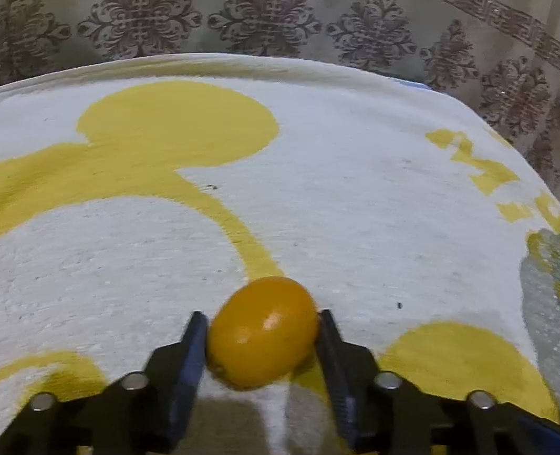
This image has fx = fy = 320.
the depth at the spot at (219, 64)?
10.9 in
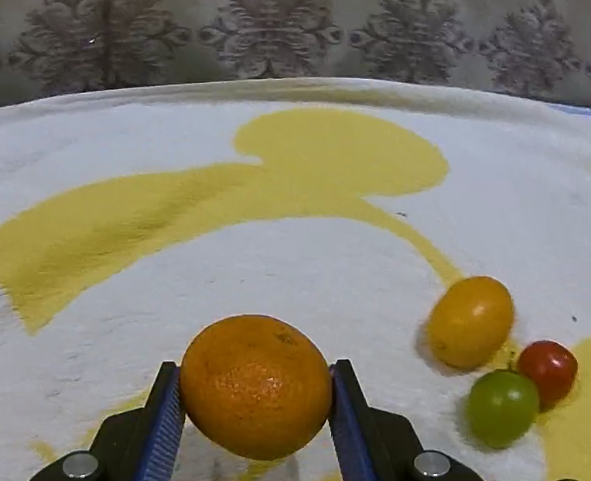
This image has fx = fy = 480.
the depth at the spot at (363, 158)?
12.8 in
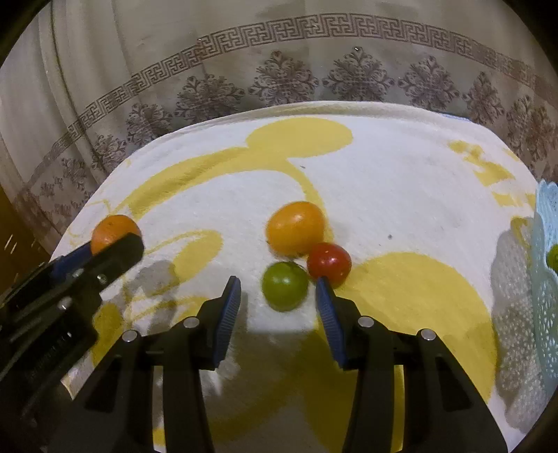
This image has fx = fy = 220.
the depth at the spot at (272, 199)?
7.8 in
